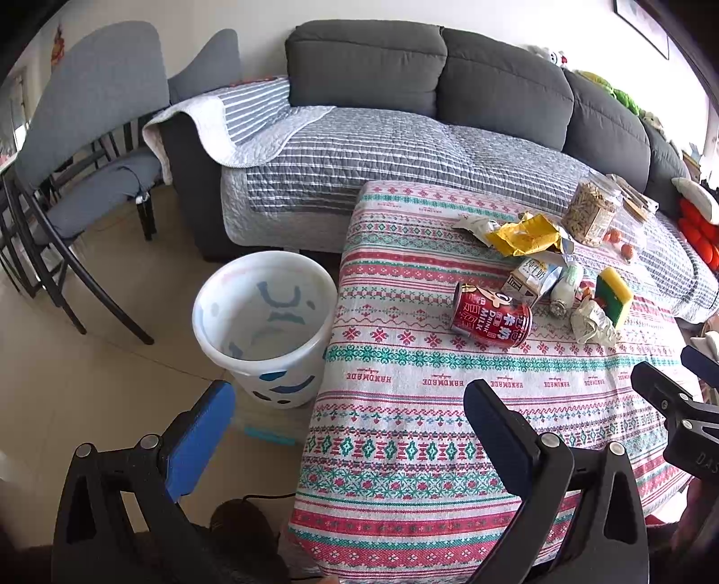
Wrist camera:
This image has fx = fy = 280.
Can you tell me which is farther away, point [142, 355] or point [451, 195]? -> point [142, 355]
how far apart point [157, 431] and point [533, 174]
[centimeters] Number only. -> 115.7
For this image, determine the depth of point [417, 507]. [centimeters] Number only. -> 18.2
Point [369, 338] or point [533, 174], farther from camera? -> point [533, 174]
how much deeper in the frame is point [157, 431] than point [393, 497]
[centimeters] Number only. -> 31.9
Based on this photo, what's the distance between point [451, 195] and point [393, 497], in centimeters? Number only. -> 52.7
